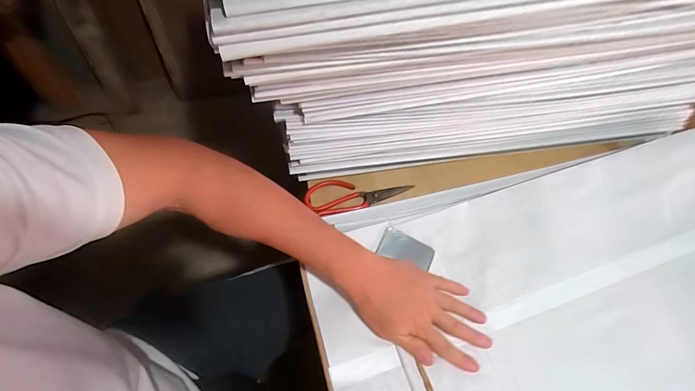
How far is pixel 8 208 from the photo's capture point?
199 mm

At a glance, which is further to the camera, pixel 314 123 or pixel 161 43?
pixel 161 43

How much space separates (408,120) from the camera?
1.568 ft

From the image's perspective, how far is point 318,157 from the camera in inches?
19.14

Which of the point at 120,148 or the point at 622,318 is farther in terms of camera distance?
the point at 622,318

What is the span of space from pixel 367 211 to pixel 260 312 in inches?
11.42

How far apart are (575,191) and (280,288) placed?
0.514 meters

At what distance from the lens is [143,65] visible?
4.584 feet

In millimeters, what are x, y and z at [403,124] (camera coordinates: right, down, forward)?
(83, -107, 480)

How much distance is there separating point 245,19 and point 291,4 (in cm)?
4.4

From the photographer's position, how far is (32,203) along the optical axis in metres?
0.209

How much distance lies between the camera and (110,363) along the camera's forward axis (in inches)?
11.81

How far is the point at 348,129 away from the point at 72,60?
1.430m

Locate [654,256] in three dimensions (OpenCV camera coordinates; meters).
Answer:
(0.421, 0.084, 0.440)

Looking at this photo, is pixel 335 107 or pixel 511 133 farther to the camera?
pixel 511 133

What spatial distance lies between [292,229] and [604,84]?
0.542 meters

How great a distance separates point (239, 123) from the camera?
1504 millimetres

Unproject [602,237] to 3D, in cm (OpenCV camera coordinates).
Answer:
(35.6, 5.9, 44.9)

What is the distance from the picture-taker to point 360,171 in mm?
539

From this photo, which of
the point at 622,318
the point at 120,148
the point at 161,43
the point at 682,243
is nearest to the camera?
the point at 120,148

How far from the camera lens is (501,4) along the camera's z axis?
334 mm

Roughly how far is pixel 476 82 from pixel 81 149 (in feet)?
1.521

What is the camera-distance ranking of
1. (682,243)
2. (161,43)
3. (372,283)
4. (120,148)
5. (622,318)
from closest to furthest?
(120,148) → (372,283) → (622,318) → (682,243) → (161,43)
